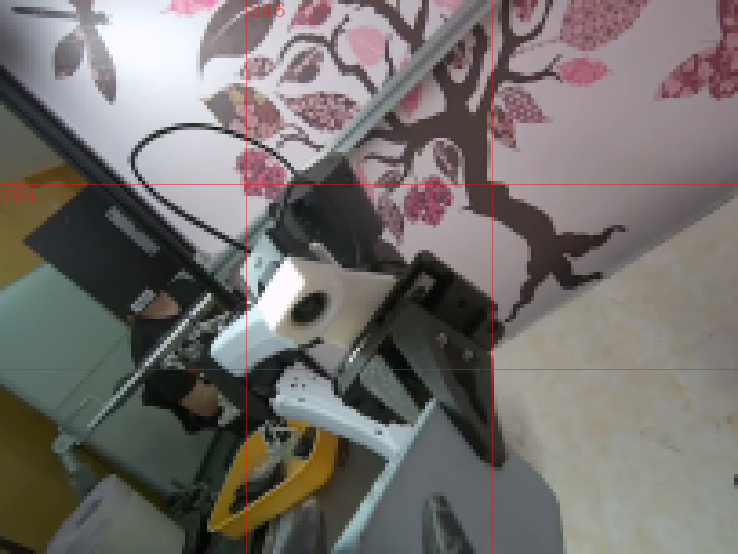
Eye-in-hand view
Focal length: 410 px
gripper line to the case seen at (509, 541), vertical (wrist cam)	Down: 5.3 centimetres.
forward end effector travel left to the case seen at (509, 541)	3.0 centimetres.
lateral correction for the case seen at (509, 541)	Right.
